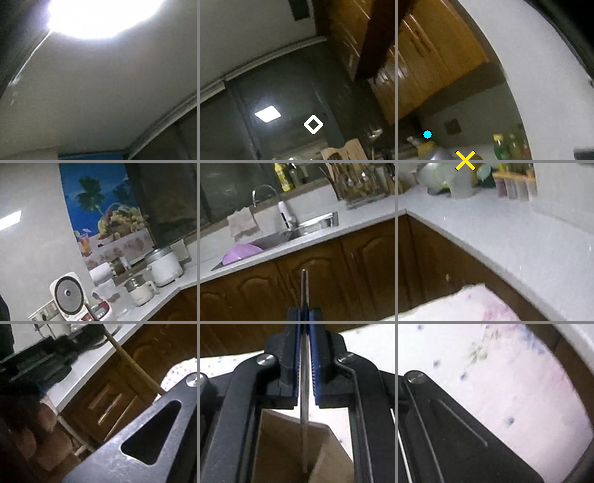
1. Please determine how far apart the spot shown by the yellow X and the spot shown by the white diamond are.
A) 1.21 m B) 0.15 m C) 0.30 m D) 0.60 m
A) 1.21 m
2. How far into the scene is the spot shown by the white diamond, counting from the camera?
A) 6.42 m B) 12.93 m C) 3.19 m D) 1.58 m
D) 1.58 m
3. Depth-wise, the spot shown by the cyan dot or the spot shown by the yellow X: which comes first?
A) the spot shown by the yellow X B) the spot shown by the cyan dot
A) the spot shown by the yellow X
